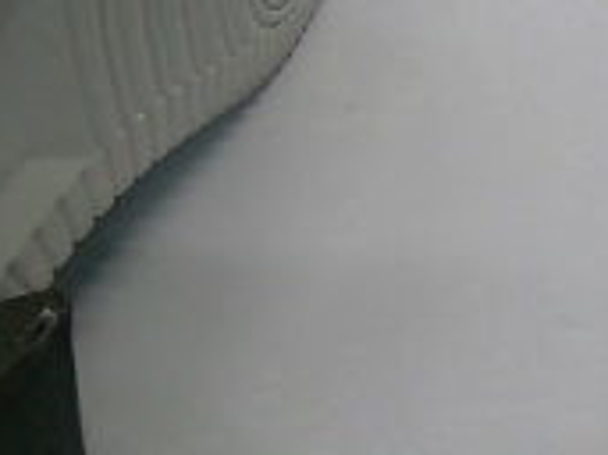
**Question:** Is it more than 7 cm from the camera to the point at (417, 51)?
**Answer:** yes

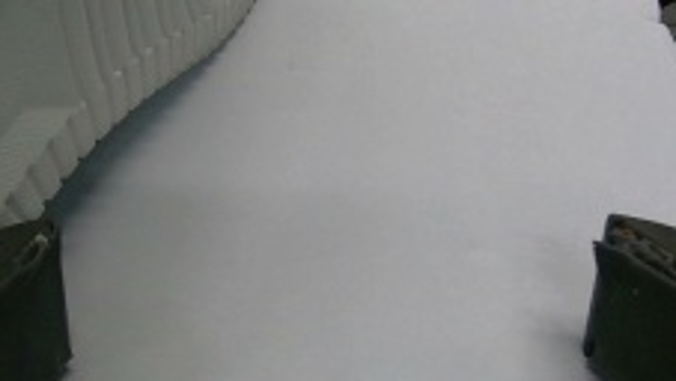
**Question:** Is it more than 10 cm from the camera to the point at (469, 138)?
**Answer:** yes

